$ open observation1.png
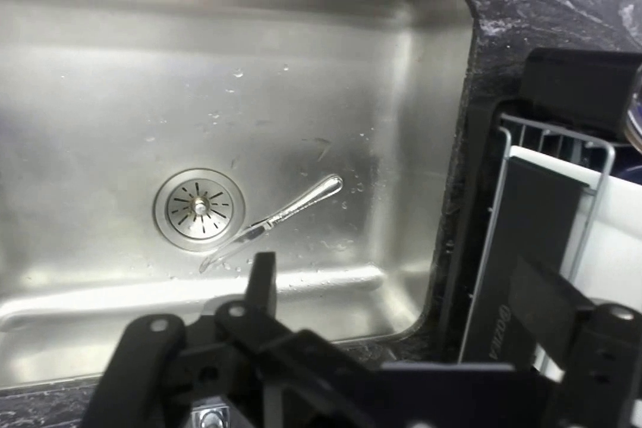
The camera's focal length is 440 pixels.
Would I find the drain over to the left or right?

Left

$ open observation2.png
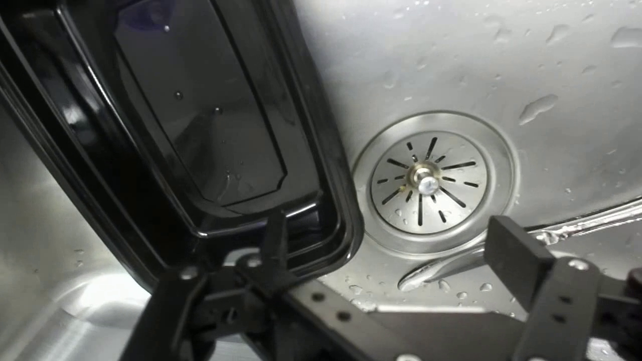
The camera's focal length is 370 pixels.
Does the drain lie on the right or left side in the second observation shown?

Right

